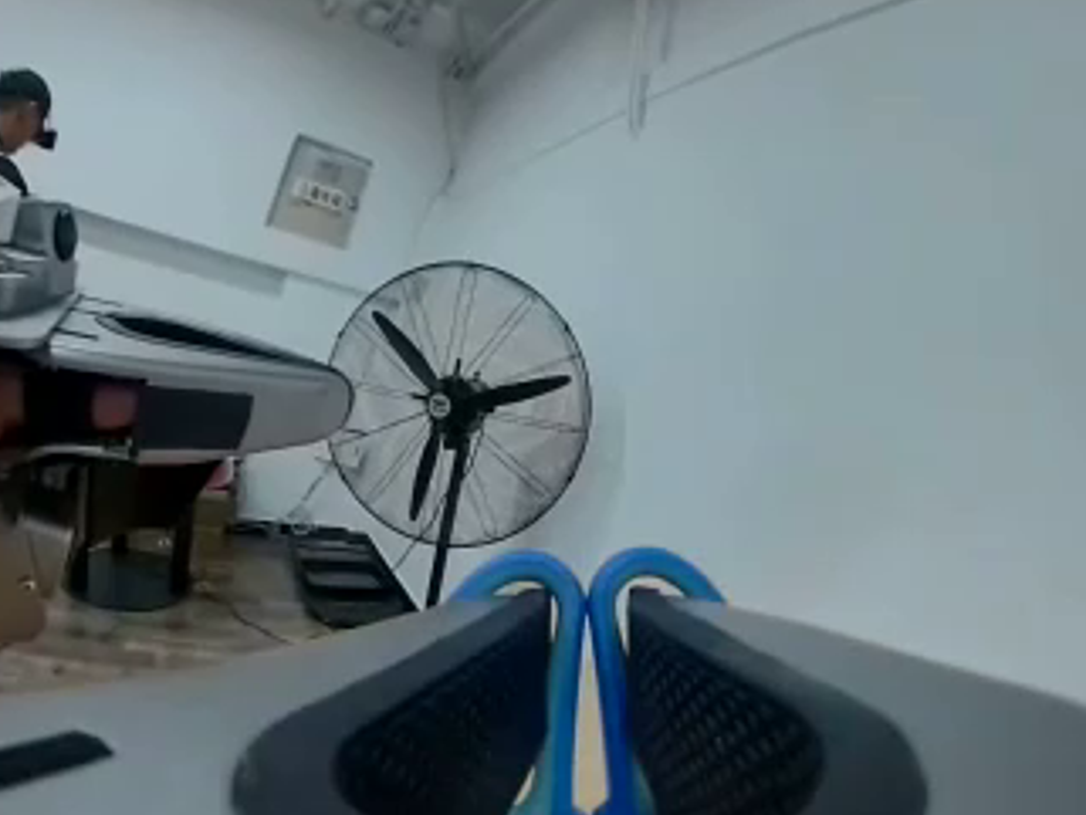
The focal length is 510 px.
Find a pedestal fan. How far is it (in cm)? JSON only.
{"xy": [458, 448], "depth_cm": 132.2}
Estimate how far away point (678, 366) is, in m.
1.186
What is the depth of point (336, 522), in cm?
262.4
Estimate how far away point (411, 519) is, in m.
1.278
